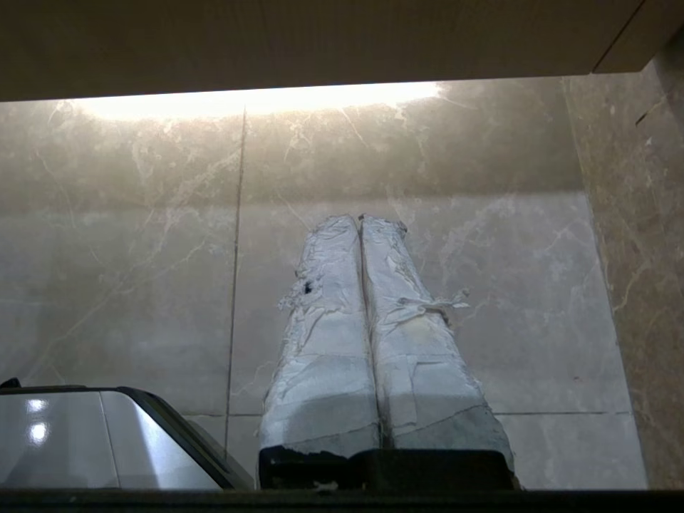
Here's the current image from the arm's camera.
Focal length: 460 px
Depth estimate for point [133, 284], please. Measure in cm.
71.2
How far from point [469, 43] is point [4, 226], in cm?
77.1
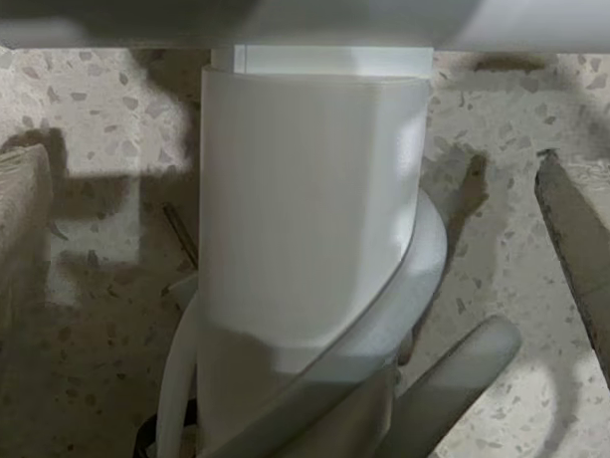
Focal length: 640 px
Depth estimate for point [590, 388], please. Measure in cm.
18.7
How far from point [590, 222] is point [261, 415], in cm?
6.1
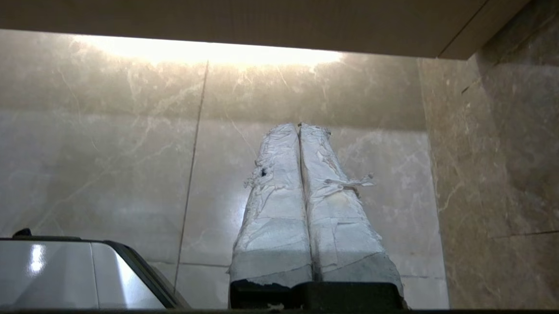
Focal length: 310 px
Depth estimate for point [514, 295], please. Measure in cm.
50.0
How far from point [228, 193] is point [133, 121], in cm?
29.1
